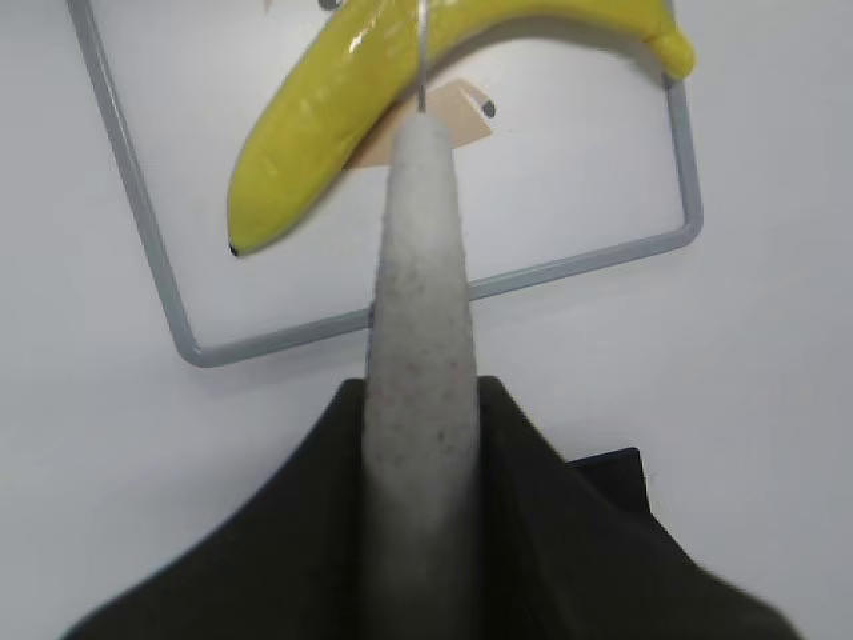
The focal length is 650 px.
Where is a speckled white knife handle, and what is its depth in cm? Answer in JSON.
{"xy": [421, 430], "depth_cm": 9.5}
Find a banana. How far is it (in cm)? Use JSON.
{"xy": [360, 63], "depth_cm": 23.0}
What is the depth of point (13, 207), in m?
0.268
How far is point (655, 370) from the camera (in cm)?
29.7
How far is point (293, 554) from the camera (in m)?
0.069
